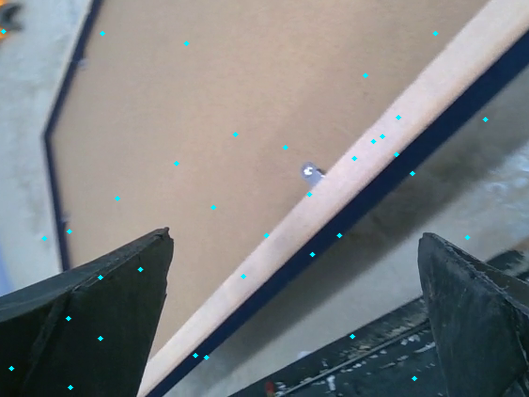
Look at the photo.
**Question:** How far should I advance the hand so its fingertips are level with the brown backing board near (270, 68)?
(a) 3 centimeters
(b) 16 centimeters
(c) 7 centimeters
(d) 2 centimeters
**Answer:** (b) 16 centimeters

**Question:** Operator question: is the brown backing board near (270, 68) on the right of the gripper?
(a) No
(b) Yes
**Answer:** (a) No

